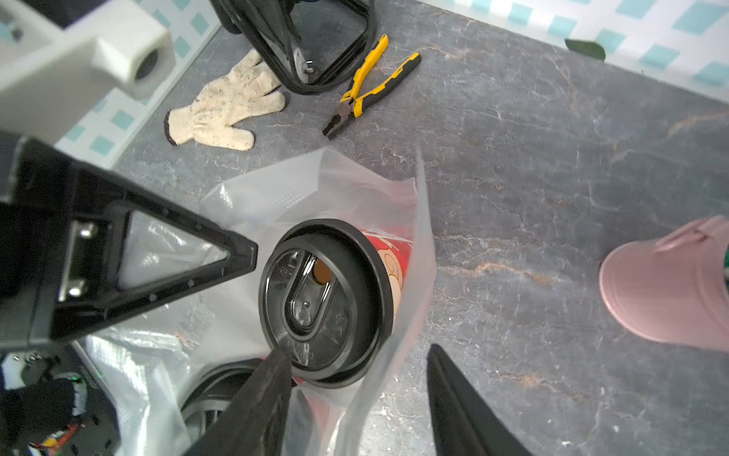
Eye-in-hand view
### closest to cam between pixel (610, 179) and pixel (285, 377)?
pixel (285, 377)

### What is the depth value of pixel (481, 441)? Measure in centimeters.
5.7

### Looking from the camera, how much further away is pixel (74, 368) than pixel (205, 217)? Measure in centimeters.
22.2

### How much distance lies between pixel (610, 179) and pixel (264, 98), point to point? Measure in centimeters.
48.4

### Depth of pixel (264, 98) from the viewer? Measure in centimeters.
41.7

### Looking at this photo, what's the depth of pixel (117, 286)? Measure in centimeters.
11.0

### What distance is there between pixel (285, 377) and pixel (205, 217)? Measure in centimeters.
8.4

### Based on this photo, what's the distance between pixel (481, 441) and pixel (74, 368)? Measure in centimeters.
53.4

